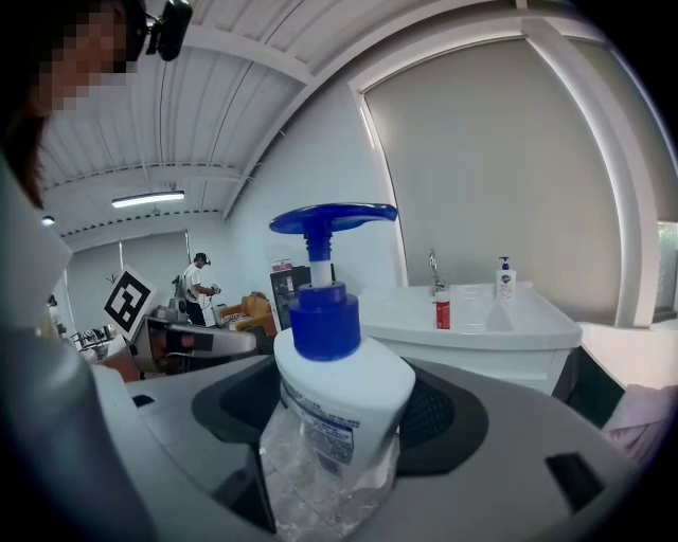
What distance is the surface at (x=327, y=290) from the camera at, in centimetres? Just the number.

8

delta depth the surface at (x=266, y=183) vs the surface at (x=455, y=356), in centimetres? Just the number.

152

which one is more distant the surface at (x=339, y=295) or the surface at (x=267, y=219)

surface at (x=267, y=219)

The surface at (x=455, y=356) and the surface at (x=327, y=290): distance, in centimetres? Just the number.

56

